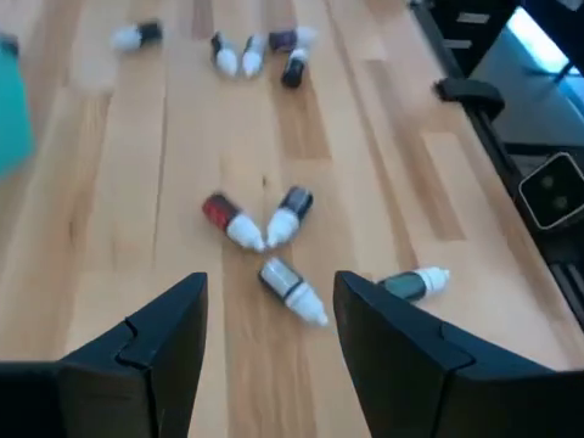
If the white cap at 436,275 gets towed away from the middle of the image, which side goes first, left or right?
right
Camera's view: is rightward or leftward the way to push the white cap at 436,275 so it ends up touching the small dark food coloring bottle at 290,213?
leftward
